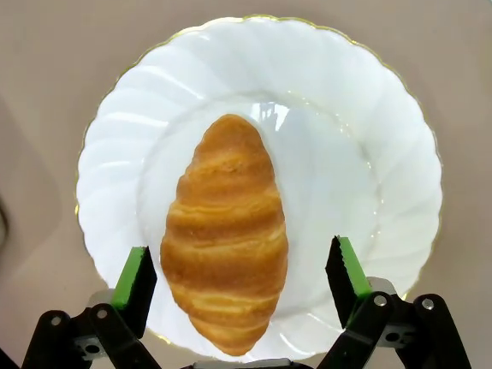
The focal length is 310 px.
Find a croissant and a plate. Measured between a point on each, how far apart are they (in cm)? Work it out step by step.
Croissant: pixel (224, 245), depth ~ 14.2 cm
Plate: pixel (348, 138), depth ~ 15.8 cm
Gap across the image ~ 8.6 cm
Depth gap = 15.8 - 14.2 = 1.6 cm
Straight-line distance = sqrt(gap across the image**2 + depth gap**2) = sqrt(8.6**2 + 1.6**2) = 8.7 cm
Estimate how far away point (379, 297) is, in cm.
8.9
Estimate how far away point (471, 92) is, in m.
0.145
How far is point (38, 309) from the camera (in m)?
0.241
